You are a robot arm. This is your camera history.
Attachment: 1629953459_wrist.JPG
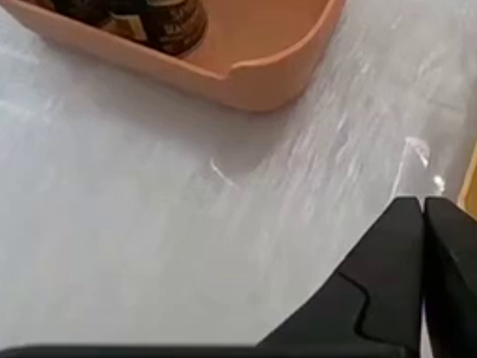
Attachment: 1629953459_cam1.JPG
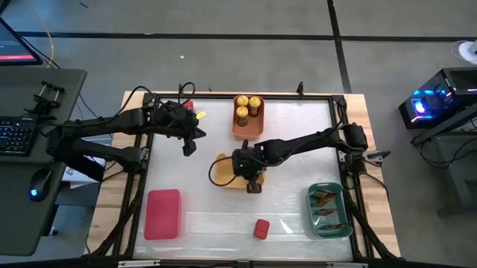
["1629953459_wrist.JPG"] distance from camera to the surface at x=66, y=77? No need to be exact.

14 inches

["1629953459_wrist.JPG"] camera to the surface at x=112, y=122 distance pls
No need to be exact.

14 inches

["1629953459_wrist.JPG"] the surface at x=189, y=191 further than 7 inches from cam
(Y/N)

Y

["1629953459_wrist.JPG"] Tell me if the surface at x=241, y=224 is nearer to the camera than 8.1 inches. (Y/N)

N

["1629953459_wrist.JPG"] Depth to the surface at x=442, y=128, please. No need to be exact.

13 inches

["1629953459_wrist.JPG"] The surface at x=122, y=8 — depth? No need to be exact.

13 inches

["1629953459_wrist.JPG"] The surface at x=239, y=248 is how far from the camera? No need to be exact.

13 inches

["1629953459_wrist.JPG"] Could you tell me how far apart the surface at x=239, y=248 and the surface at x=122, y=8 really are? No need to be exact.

5 inches

